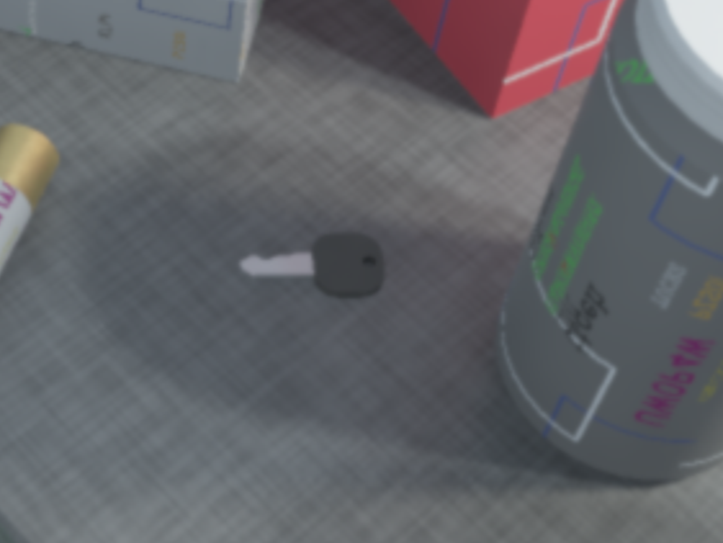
Quick one: depth of the spot at pixel [636, 199]? A rough figure will do. Reply in plain English. I'd say 346 millimeters.
Quick one: depth of the key at [330, 266]? A rough figure will do. Reply in plain English. I'd say 454 millimeters.
Quick one: depth of the spot at pixel [546, 248]? A rough figure will do. Reply in plain English. I'd say 392 millimeters.
Quick one: depth of the spot at pixel [595, 186]? A rough figure will do. Reply in plain English. I'd say 358 millimeters.
Quick one: depth of the spot at pixel [526, 171]? A rough figure will do. Reply in plain English. I'd say 488 millimeters.
